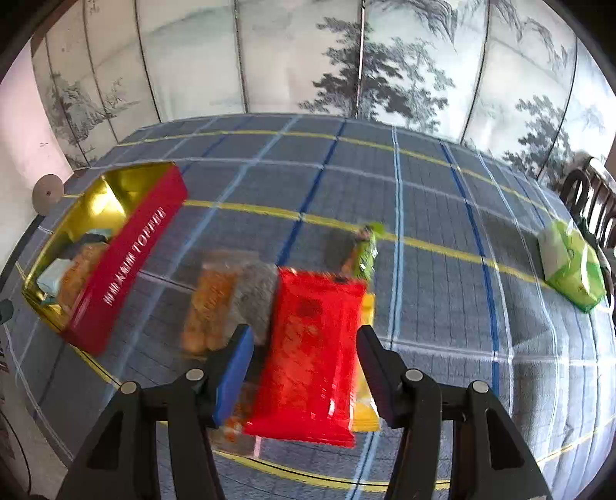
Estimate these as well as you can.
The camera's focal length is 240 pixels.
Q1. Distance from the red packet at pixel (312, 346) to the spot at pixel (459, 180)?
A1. about 347 mm

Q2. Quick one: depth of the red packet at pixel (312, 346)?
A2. about 127 mm

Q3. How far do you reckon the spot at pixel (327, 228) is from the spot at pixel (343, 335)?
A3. about 125 mm

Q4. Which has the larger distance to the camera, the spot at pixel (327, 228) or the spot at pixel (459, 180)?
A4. the spot at pixel (459, 180)

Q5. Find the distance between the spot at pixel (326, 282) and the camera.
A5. about 154 mm

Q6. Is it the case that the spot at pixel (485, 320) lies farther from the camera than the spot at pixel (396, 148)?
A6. no

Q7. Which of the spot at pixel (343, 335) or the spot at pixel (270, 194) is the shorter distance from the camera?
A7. the spot at pixel (343, 335)

